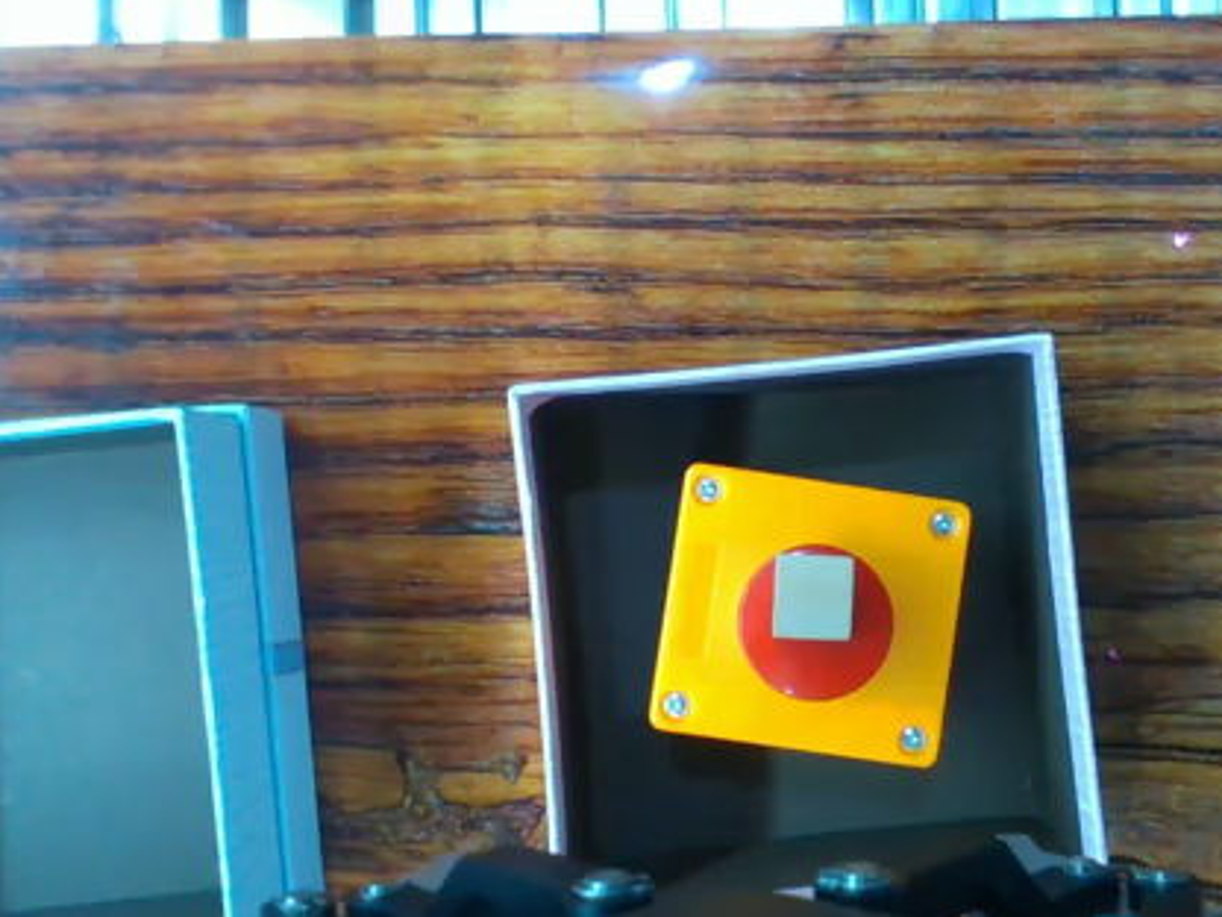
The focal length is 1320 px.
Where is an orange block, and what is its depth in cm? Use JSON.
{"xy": [844, 695], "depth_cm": 33.6}
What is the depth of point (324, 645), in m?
0.426
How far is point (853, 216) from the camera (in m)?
0.429
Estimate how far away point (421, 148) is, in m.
0.427
